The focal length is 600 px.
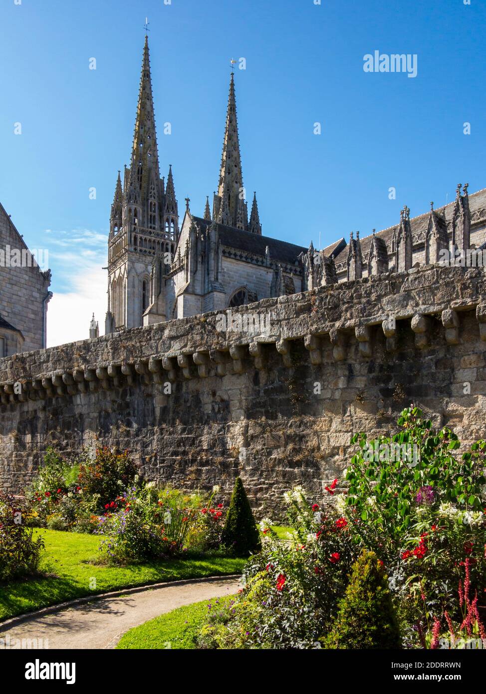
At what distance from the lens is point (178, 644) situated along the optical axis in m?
5.71

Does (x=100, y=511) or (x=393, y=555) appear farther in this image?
(x=100, y=511)

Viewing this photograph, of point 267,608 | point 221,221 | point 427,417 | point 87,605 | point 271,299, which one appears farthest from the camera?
point 221,221

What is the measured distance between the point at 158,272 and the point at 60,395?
35.0 m

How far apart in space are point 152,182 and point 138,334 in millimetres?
64616

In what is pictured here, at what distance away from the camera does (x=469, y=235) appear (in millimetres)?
32625

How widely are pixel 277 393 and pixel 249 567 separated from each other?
443cm

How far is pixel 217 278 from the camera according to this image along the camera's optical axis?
4375 centimetres

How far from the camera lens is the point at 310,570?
18.6 ft

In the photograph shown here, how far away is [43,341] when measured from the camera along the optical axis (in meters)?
30.0

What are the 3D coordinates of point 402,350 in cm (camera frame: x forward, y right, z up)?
(920, 243, -5)

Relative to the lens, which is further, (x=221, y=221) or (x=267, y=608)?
(x=221, y=221)

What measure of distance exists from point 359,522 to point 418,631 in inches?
61.5

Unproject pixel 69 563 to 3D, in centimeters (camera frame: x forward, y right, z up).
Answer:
(905, -261, -325)

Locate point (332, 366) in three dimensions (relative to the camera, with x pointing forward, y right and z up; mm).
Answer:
(10078, 1495, -321)

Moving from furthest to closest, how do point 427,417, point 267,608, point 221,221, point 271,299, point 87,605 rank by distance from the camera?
1. point 221,221
2. point 271,299
3. point 427,417
4. point 87,605
5. point 267,608

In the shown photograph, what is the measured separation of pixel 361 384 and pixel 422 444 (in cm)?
286

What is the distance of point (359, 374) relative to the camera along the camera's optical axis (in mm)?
9695

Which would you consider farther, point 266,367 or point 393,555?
point 266,367

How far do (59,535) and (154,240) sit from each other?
6254 cm

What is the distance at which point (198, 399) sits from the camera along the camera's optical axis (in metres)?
12.2

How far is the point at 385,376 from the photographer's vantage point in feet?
30.8

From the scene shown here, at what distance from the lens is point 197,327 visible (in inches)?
472
